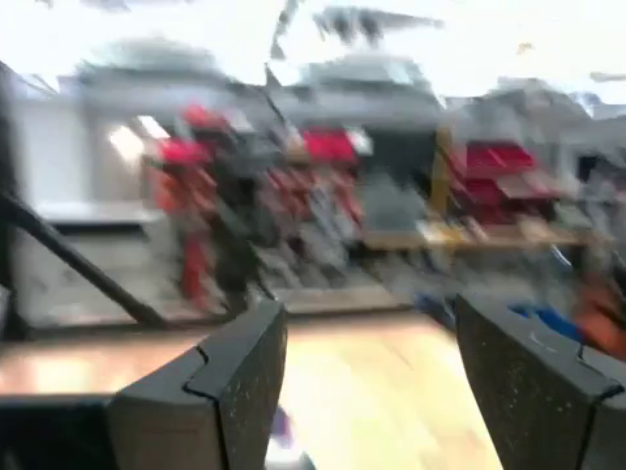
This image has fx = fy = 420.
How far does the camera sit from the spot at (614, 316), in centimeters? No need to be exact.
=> 233 cm.
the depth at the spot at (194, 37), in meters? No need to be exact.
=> 3.60 m.
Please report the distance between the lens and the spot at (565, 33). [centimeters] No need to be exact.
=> 363 cm.
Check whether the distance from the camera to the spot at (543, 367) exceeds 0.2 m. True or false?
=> False.
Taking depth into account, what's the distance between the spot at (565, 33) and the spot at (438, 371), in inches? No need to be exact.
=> 165 in.
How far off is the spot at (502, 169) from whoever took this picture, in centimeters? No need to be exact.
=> 361 cm.
